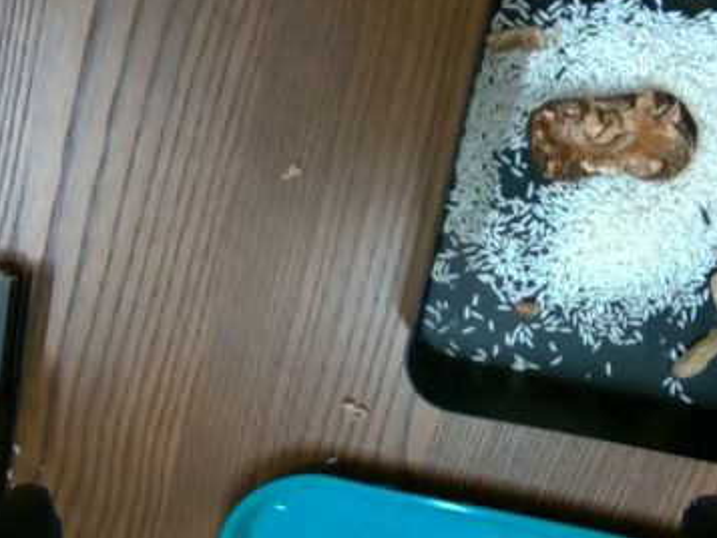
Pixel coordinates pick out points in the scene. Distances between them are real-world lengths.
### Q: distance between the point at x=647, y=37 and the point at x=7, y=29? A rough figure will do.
In the real scene, the point at x=647, y=37 and the point at x=7, y=29 are separated by 27 cm, point to point.

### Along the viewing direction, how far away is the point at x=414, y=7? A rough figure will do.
Measured from the camera, the point at x=414, y=7 is 27 cm away.

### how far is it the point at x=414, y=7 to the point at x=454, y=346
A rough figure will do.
The point at x=414, y=7 and the point at x=454, y=346 sit about 15 cm from each other.

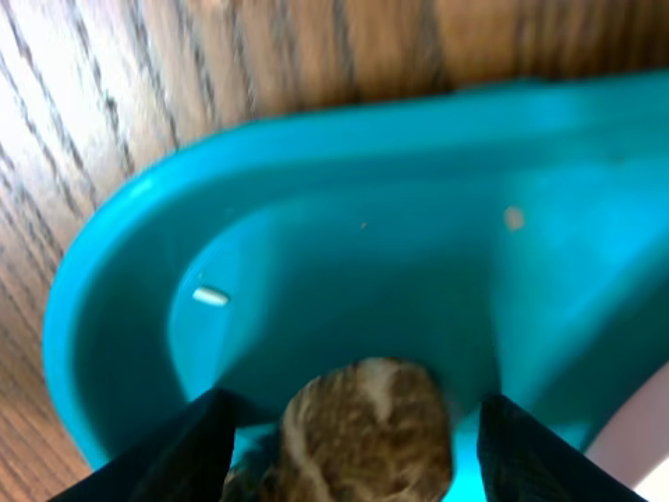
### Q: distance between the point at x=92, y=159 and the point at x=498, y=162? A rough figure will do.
In the real scene, the point at x=92, y=159 and the point at x=498, y=162 are separated by 6 cm, point to point.

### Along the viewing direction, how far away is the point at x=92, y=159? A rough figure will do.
Measured from the camera, the point at x=92, y=159 is 8 cm away.

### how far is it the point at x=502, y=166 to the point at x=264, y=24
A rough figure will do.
The point at x=502, y=166 and the point at x=264, y=24 sit about 4 cm from each other.

